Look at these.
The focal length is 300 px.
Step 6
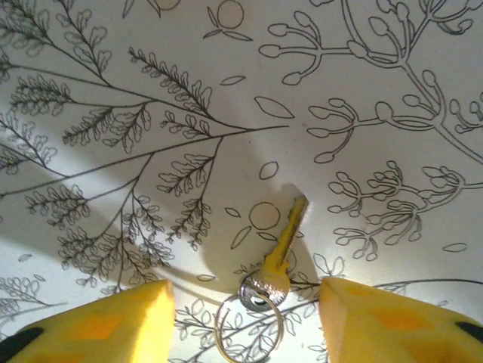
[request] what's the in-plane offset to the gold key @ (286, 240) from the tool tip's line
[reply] 1.2cm right / 1.8cm up
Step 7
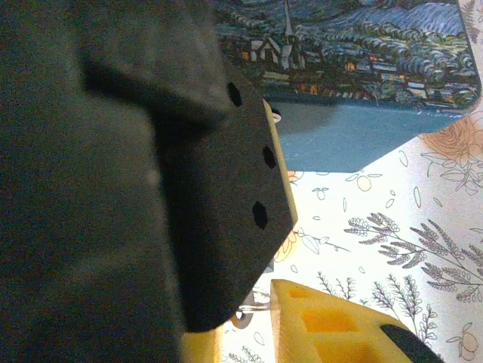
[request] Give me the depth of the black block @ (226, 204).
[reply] About 5.3cm
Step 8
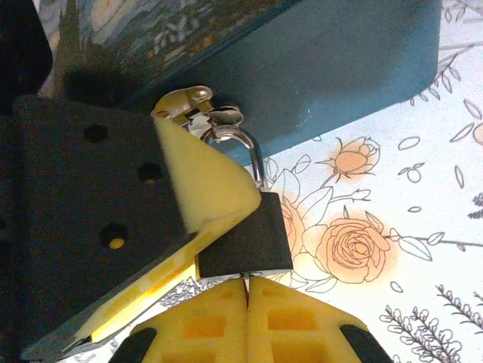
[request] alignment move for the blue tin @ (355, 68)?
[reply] 3.8cm right / 6.4cm up
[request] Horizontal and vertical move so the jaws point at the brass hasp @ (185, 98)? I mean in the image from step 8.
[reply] 2.0cm left / 5.5cm up
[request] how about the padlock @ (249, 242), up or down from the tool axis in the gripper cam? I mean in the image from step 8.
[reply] Up
